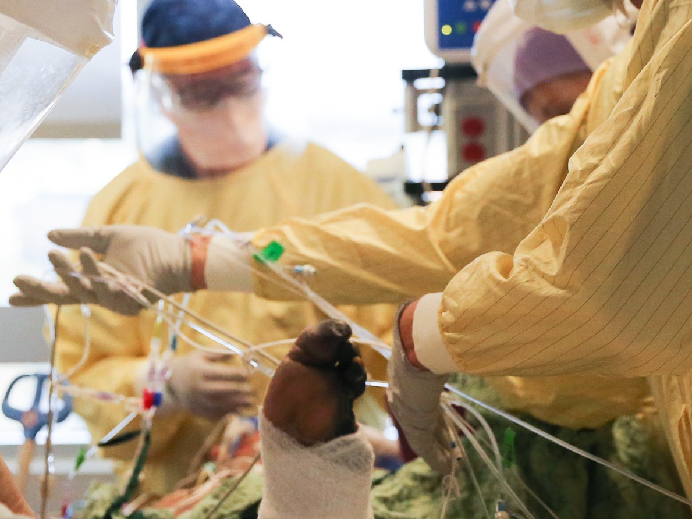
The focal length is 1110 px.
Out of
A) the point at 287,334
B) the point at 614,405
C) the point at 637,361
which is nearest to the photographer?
the point at 637,361

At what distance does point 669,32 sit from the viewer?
3.93ft

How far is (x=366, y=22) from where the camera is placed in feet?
12.2

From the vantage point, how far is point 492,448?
1.60 m

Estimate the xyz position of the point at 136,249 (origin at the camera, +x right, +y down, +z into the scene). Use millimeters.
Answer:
(-353, -17, 1865)

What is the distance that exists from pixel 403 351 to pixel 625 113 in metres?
0.41

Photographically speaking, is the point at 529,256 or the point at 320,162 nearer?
the point at 529,256

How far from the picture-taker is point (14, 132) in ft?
4.26

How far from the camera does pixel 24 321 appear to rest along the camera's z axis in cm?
336

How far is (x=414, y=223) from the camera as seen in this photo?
1855 mm

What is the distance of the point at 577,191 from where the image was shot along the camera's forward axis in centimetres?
117

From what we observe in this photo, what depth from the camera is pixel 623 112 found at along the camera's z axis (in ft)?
3.87

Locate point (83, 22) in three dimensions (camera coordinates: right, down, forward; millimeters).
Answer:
(-268, -242, 1127)

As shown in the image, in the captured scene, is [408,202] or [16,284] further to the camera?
[408,202]

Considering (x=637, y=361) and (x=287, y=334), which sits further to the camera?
(x=287, y=334)

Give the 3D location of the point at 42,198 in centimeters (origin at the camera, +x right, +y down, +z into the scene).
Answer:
(-98, -20, 358)

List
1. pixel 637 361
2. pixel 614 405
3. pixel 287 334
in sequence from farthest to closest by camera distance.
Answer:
1. pixel 287 334
2. pixel 614 405
3. pixel 637 361

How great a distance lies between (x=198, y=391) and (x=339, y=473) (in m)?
1.56

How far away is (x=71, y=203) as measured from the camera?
11.8 ft

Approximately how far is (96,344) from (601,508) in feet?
5.18

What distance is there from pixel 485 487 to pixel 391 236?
0.45 meters

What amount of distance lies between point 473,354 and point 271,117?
68.8 inches

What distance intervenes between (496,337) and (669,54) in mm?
344
